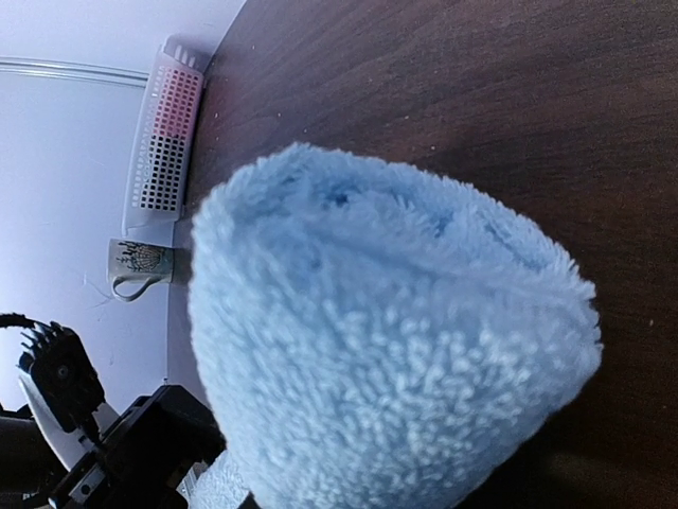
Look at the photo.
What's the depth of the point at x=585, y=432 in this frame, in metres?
Roughly 0.057 metres
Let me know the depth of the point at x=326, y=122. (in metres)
Roughly 0.162 metres
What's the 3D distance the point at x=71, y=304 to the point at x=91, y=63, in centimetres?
Roughly 55.8 centimetres
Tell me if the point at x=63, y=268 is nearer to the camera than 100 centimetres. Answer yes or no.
Yes
